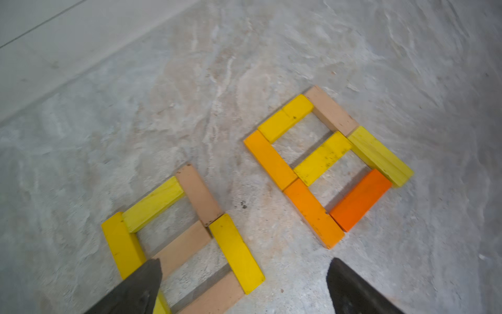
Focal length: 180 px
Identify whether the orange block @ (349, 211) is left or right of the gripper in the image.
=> right
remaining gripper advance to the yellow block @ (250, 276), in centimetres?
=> approx. 6.9 centimetres
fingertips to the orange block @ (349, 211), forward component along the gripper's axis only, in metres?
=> approx. 0.113 metres
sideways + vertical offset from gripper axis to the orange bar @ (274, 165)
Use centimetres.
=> 4.4 centimetres right, 2.7 centimetres down
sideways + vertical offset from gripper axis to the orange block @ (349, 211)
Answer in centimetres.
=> 13.5 centimetres right, 6.4 centimetres down
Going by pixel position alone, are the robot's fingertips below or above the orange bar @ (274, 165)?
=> below
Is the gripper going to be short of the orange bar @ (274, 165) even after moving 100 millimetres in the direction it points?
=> yes
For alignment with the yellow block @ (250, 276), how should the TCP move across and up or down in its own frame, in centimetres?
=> 0.8 centimetres right, 12.0 centimetres down
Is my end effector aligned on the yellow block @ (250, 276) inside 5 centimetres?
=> no
